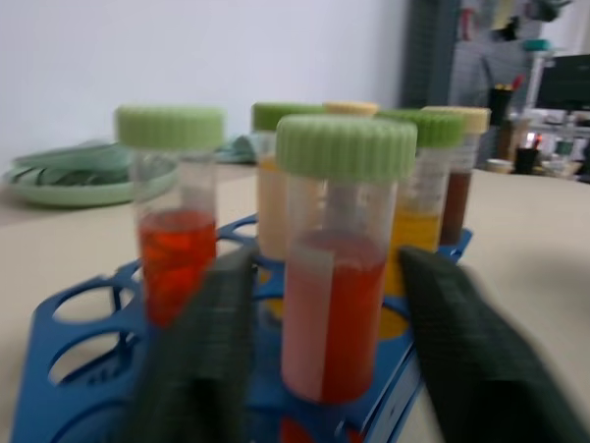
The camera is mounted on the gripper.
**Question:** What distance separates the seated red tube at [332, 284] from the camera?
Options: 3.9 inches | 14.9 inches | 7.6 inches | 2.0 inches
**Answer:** 3.9 inches

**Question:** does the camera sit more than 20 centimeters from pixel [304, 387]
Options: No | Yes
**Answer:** No

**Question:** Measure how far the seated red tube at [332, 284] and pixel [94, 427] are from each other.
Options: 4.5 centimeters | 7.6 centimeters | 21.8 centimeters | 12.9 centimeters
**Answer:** 7.6 centimeters

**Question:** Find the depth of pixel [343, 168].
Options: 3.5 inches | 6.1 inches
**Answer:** 3.5 inches

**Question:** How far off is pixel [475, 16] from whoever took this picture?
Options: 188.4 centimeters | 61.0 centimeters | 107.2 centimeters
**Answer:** 107.2 centimeters

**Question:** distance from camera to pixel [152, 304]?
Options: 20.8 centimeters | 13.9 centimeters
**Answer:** 13.9 centimeters

